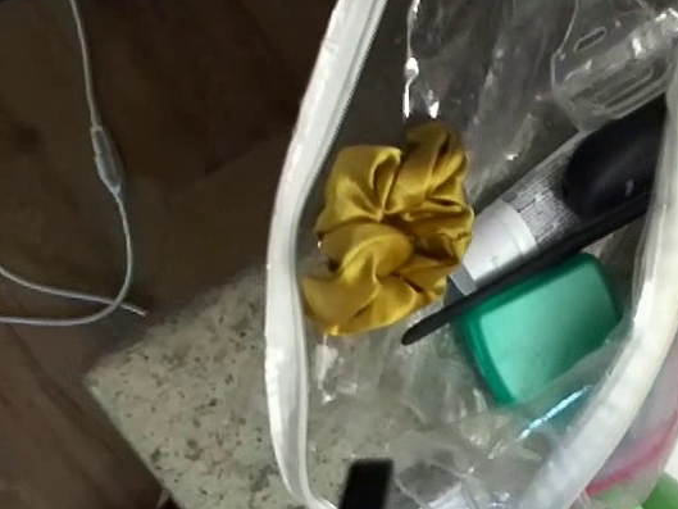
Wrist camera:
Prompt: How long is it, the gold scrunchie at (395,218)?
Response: Probably 3.4 inches.

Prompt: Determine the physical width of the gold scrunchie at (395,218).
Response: I'd estimate 2.4 inches.

